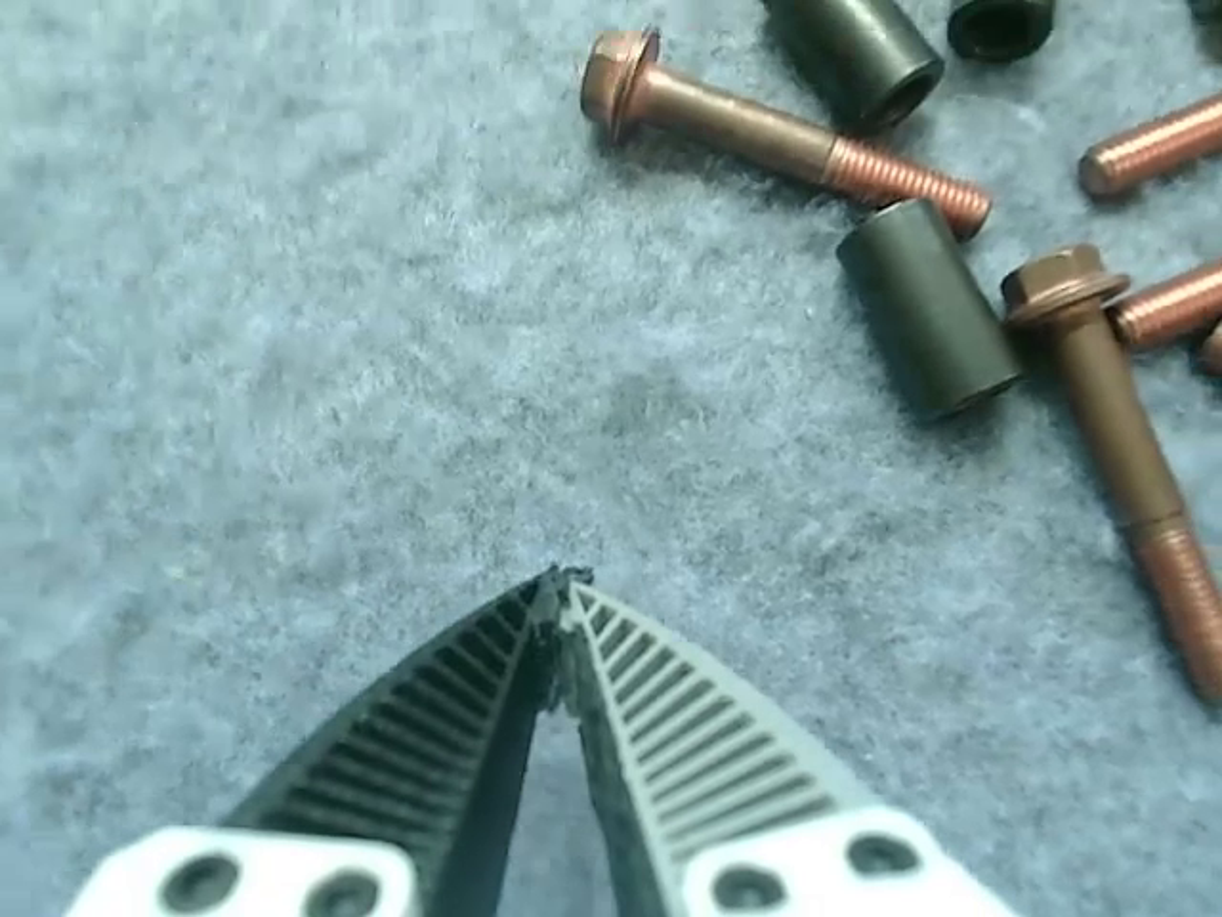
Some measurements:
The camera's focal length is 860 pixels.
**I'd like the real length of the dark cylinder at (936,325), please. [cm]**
3.4 cm.

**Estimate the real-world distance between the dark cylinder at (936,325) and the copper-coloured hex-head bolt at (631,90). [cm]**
6.5 cm.

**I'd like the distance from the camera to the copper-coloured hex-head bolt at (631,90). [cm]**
14.9 cm.

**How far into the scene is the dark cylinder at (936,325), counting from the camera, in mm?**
138 mm.

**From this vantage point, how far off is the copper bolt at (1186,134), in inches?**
5.7 in.

